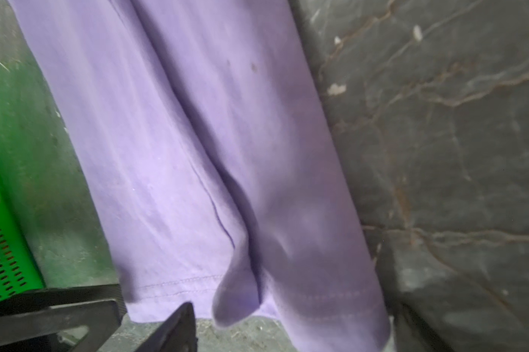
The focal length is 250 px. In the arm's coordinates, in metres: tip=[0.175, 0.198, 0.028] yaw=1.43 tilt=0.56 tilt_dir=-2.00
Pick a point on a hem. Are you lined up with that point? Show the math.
Hem: pixel (333, 319)
Where the gripper would land: (296, 309)
Offset right in the picture: about 0.014 m
Offset up in the picture: about 0.001 m
Picture right, in the arm's axes = (cos(yaw), sin(yaw)) = (cos(1.43), sin(1.43)) = (0.140, 0.990)
Picture up, in the arm's axes = (-sin(yaw), cos(yaw)) = (-0.990, 0.140)
Move = offset right * picture right + offset up * picture up = 0.014 * (0.140, 0.990) + 0.001 * (-0.990, 0.140) = (0.001, 0.014) m
Goal = tip + move = (0.175, 0.198) + (0.001, 0.014) = (0.176, 0.212) m
Length of the move = sqrt(0.001^2 + 0.014^2) = 0.014 m
Lined up (within 0.02 m)? 0.014 < 0.02, so yes
